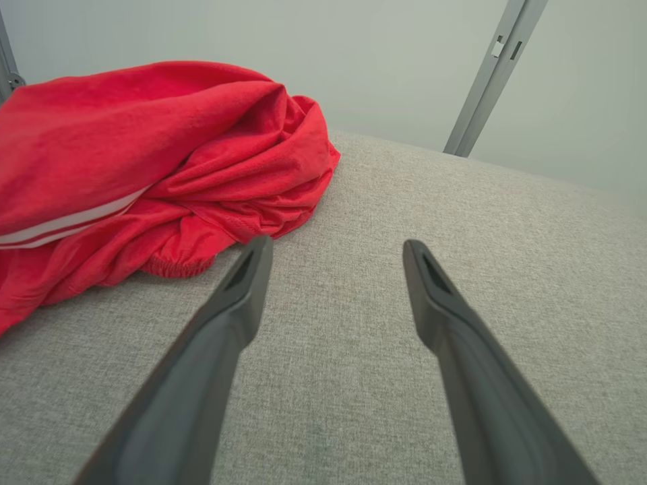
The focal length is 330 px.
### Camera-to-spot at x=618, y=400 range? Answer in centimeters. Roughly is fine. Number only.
20

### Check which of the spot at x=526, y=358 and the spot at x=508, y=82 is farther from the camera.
spot at x=508, y=82

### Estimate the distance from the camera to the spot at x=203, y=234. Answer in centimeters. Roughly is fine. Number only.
19

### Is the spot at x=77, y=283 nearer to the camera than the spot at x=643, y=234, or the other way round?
spot at x=77, y=283

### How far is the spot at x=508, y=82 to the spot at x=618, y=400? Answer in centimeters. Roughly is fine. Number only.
65

